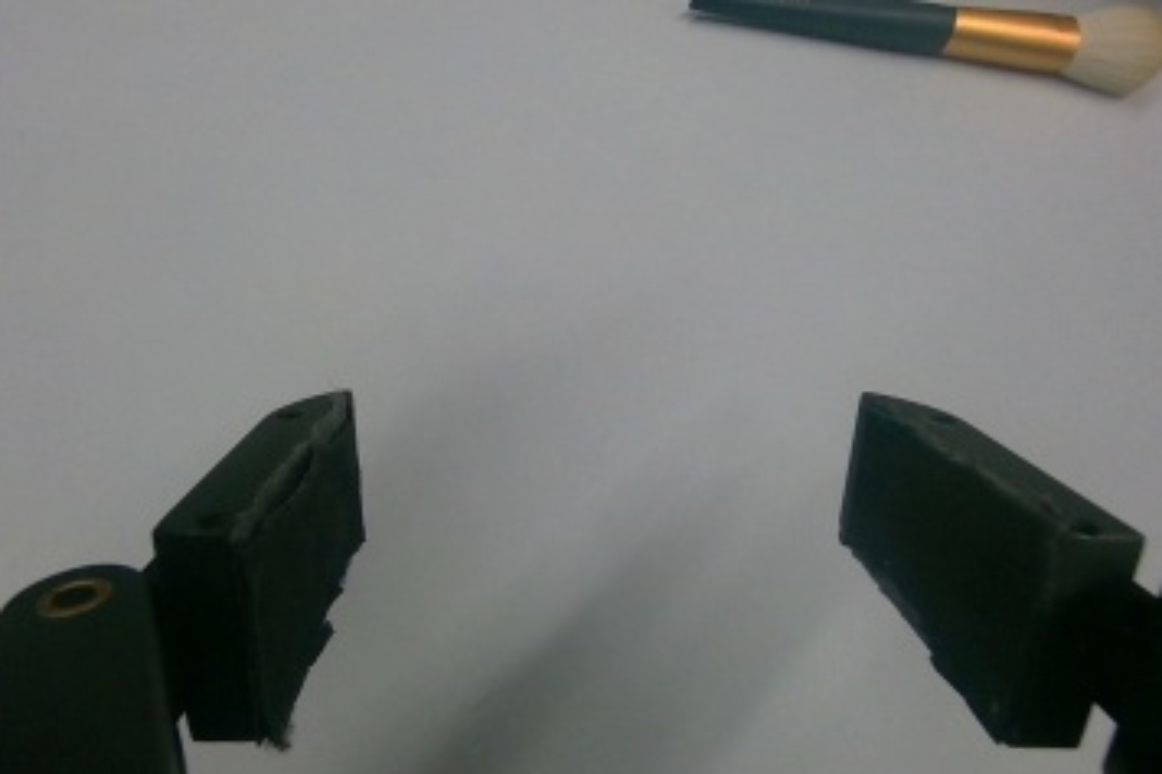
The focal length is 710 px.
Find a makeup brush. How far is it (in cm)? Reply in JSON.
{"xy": [1101, 47], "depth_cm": 26.6}
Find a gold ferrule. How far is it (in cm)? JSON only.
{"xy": [1016, 40], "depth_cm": 26.7}
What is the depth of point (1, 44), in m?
0.249
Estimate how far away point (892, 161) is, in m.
0.246
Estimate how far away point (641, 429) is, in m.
0.186
